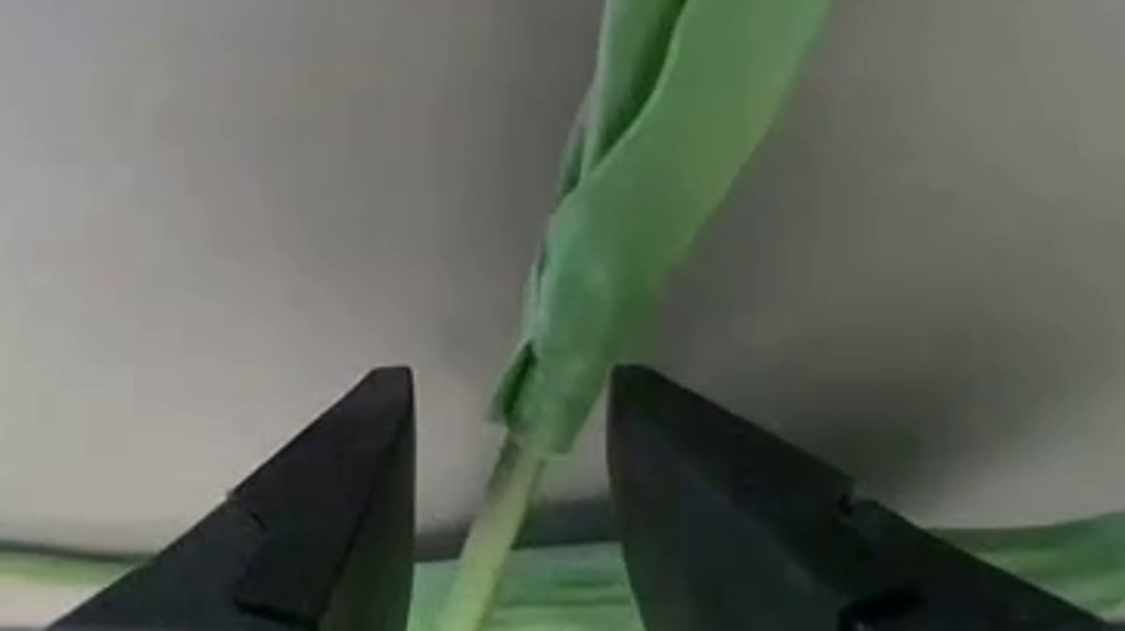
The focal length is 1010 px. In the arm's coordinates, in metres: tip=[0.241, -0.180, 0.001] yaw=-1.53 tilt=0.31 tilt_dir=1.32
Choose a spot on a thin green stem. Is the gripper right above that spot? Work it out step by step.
Thin green stem: at (464, 598)
Going straight down, the gripper lands at: (537, 404)
Offset right in the picture ≈ -0.009 m
Offset up in the picture ≈ -0.029 m
Picture right, in the arm's axes = (cos(yaw), sin(yaw)) = (cos(-1.53), sin(-1.53)) = (0.041, -0.999)
Picture up, in the arm's axes = (-sin(yaw), cos(yaw)) = (0.999, 0.041)
Move = offset right × picture right + offset up × picture up = -0.009 × (0.041, -0.999) + (-0.029) × (0.999, 0.041) = (-0.029, 0.008) m
New position = tip + move = (0.241, -0.180) + (-0.029, 0.008) = (0.212, -0.172) m
Length of the move = √((-0.029)² + 0.008²) = 0.030 m
Lined up (within 0.02 m)? 0.030 ≥ 0.02, so no
